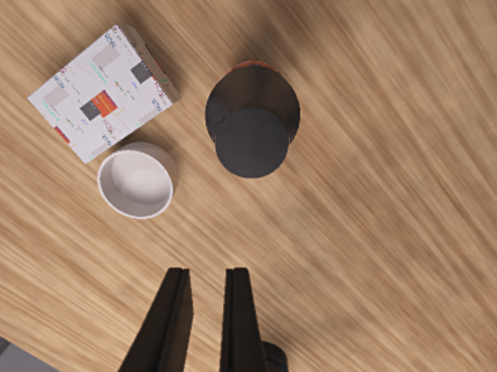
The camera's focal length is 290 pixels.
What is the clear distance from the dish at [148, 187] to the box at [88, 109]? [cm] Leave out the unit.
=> 0.6
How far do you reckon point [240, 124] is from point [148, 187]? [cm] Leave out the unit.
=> 22.0
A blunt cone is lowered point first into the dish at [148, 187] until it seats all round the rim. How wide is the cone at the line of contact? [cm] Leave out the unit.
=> 6.9
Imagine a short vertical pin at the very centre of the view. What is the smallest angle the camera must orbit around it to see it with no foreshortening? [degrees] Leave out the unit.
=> 64
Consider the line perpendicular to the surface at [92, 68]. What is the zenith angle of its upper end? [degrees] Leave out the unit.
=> 0
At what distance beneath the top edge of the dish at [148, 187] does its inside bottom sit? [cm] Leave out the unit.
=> 2.5
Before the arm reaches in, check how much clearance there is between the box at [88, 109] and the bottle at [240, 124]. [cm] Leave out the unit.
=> 4.0
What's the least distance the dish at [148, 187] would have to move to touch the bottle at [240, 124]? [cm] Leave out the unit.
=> 7.8
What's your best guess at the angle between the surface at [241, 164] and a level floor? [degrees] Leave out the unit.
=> 0
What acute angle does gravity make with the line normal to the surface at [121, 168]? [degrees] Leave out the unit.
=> 0
